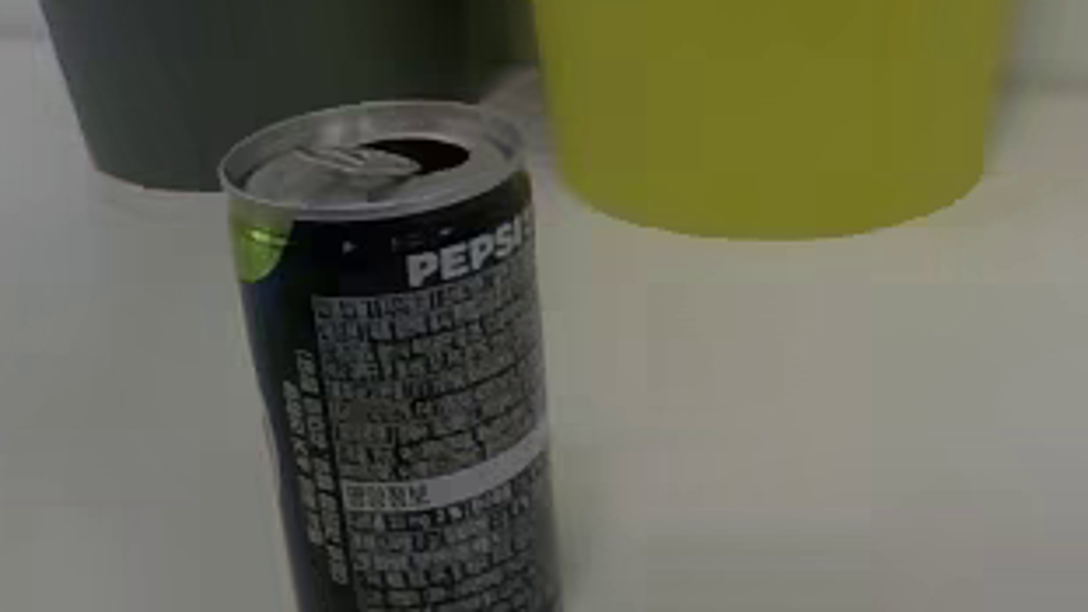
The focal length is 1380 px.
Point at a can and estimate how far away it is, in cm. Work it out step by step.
Location: (400, 400)
Endpoints: (269, 426), (542, 383)
Size in the image = sqrt((542 - 269)^2 + (426 - 383)^2) = 276 px
Physical size: about 4.8 cm
Distance from the camera = focal length * physical size / size in the image = 1380 * 4.8 / 276 = 24.0 cm
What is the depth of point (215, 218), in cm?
49.0
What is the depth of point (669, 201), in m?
0.45
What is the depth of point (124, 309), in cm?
42.6
